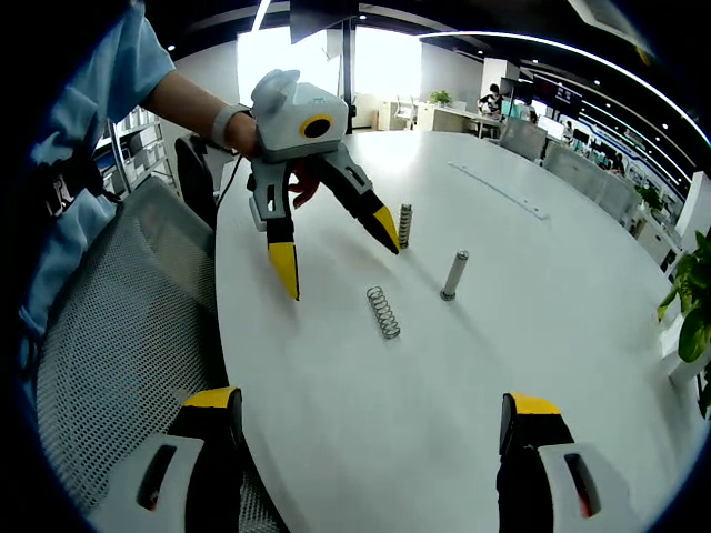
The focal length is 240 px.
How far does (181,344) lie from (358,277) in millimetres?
208

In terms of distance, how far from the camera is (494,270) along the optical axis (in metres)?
0.268

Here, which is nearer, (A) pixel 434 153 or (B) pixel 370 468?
(B) pixel 370 468

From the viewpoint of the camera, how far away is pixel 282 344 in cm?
19.8

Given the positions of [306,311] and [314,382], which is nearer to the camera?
[314,382]

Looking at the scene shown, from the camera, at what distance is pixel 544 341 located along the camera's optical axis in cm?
19.6

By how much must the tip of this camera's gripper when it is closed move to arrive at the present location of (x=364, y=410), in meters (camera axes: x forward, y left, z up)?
(0.036, 0.005, -0.036)

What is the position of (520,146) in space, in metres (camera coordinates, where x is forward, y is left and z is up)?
(1.689, -1.549, 1.374)

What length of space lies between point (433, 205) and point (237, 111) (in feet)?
1.076

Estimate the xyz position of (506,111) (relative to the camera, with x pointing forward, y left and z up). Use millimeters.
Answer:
(2441, -2174, 2663)

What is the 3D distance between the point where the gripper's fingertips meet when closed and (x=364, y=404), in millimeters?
51

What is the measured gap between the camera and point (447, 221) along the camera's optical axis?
341mm

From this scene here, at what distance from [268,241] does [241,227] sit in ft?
0.651

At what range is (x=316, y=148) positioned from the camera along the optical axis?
19.1 cm

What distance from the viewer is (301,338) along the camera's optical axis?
204mm

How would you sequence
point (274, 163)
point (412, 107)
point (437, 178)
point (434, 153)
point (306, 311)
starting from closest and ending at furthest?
point (274, 163) < point (306, 311) < point (437, 178) < point (434, 153) < point (412, 107)

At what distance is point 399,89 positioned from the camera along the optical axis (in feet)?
11.430

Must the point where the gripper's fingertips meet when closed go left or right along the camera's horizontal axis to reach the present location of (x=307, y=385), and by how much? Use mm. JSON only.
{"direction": "left", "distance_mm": 52}

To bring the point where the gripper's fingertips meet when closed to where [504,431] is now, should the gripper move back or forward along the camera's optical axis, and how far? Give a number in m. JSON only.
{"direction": "back", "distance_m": 0.052}

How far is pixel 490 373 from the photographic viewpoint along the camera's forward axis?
17.8 cm

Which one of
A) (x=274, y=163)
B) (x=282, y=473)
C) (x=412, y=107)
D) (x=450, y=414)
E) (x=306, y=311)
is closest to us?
(x=282, y=473)

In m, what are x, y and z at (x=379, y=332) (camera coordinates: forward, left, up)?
(0.210, -0.012, -0.045)

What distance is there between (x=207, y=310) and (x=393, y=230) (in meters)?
0.253

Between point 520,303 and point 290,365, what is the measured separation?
9.97 inches

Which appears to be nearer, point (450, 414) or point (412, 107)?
point (450, 414)

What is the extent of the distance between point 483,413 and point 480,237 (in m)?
0.251

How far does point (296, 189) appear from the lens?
0.811 ft
